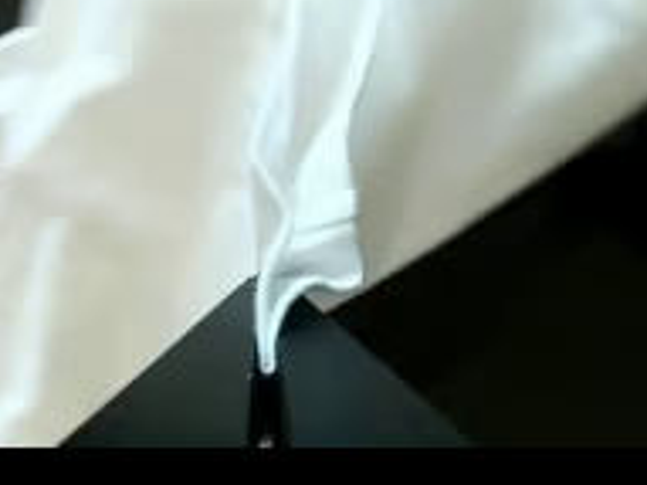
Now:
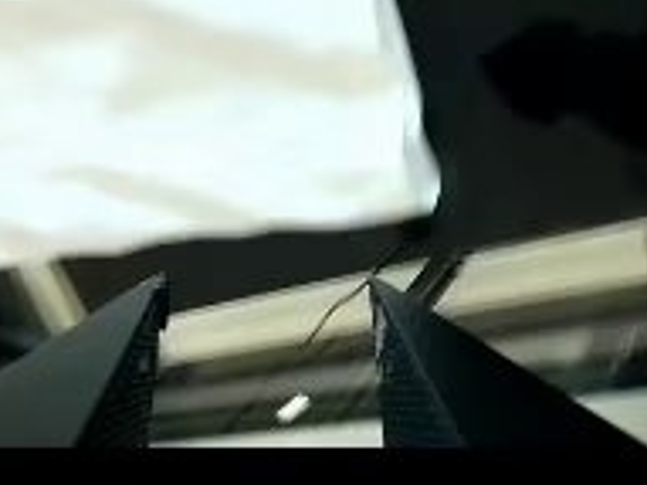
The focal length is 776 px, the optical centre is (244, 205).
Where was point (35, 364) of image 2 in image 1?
on the gripper
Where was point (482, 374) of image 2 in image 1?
on the gripper
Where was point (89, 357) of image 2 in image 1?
on the gripper
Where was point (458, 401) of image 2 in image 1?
on the gripper
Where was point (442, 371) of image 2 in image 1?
on the gripper
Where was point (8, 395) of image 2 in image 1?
on the gripper
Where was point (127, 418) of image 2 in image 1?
on the gripper
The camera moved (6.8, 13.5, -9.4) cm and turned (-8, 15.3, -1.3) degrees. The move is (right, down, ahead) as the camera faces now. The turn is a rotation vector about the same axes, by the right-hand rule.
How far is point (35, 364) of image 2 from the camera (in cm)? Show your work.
Match in image 1: it moves with the camera, so can't triangulate
Depth by eye ≈ 12.1 cm
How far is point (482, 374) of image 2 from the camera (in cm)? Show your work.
Match in image 1: it moves with the camera, so can't triangulate
Depth by eye ≈ 11.8 cm
